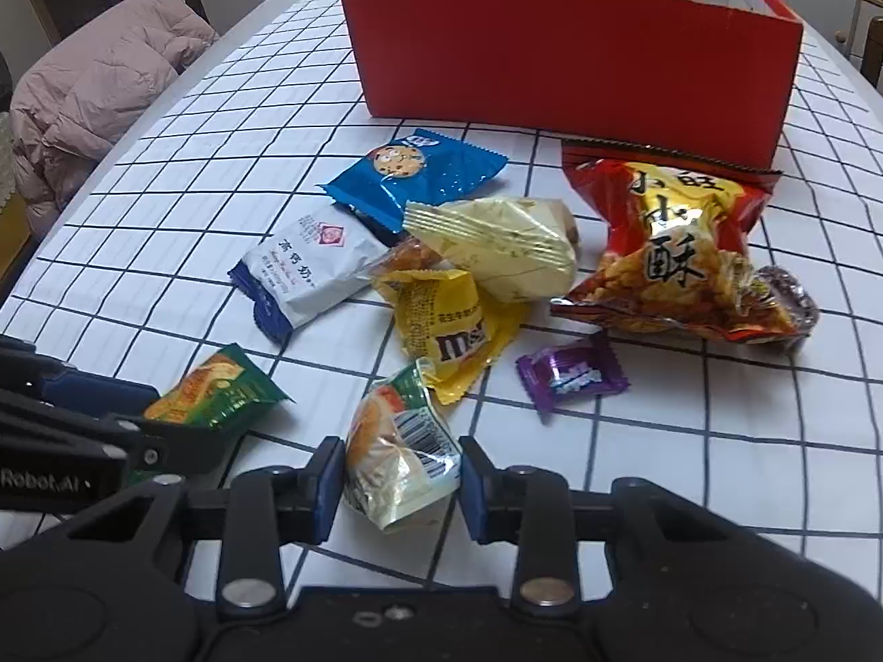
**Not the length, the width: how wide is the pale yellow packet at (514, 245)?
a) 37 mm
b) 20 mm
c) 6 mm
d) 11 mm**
a

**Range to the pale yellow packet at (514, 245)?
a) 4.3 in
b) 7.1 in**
b

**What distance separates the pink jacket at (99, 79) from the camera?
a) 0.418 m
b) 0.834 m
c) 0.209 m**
b

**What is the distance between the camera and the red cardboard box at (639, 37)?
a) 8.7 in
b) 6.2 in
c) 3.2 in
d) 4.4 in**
a

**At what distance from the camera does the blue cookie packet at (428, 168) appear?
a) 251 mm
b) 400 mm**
a

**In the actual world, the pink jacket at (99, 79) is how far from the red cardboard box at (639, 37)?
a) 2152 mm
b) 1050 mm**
b

